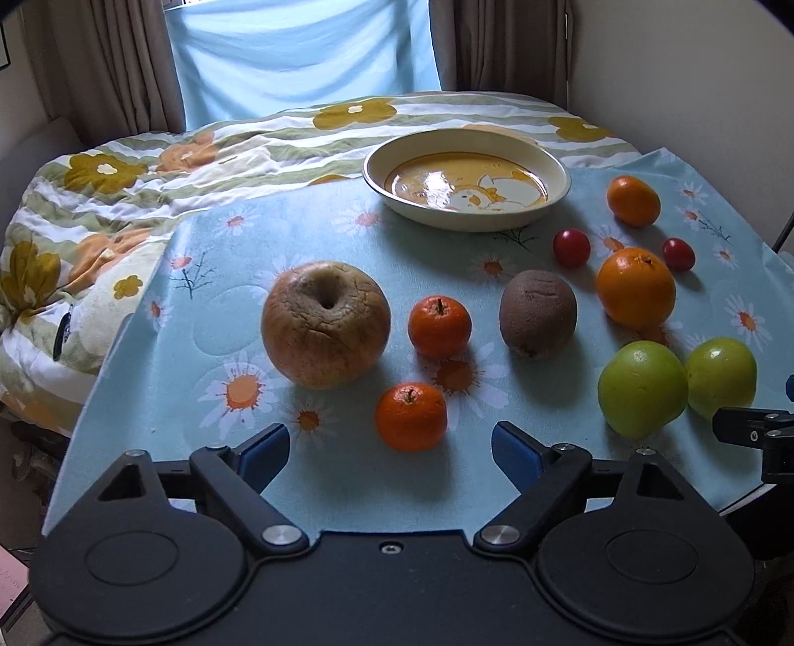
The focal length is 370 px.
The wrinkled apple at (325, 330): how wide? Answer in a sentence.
The breadth of the wrinkled apple at (325, 330) is about 0.069 metres.

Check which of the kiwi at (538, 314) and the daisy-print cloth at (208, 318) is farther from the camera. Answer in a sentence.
Of the kiwi at (538, 314) and the daisy-print cloth at (208, 318), the more remote from the camera is the daisy-print cloth.

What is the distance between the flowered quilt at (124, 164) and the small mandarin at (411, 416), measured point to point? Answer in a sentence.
The small mandarin at (411, 416) lies at a distance from the flowered quilt at (124, 164) of about 1.353 metres.

